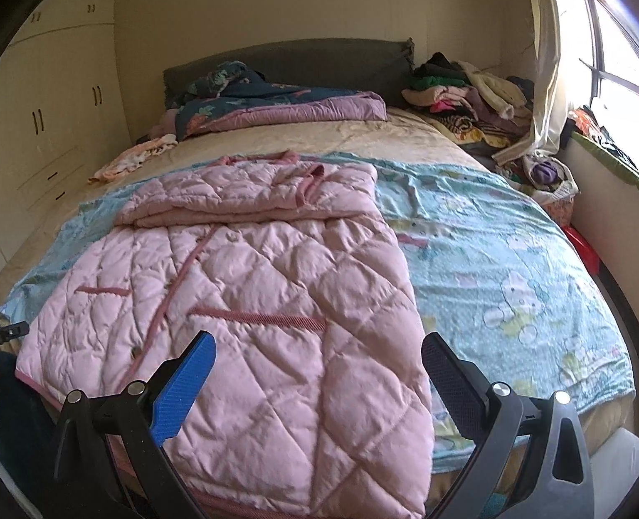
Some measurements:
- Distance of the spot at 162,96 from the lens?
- Somewhere near 1.781 m.
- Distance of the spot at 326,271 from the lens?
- Somewhere near 0.266 m.
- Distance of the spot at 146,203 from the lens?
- Somewhere near 0.378 m.
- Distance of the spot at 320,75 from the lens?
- Somewhere near 1.593 m.
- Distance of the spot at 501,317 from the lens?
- Somewhere near 0.236 m.
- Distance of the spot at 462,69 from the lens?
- Somewhere near 1.243 m.
